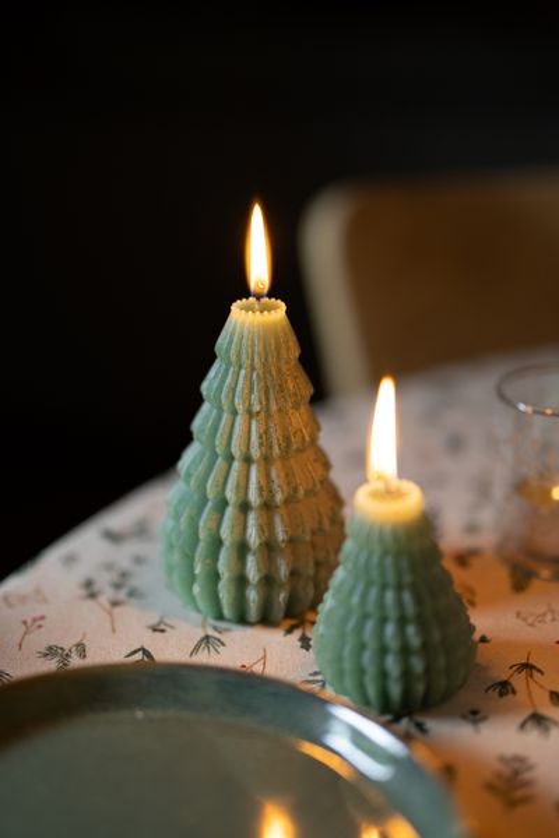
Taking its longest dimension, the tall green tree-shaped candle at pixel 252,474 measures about 138mm.
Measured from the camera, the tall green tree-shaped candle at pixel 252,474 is 544mm away.
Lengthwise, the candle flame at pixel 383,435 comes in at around 31mm.
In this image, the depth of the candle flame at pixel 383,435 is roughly 504mm.
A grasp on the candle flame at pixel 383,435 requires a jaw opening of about 7mm.
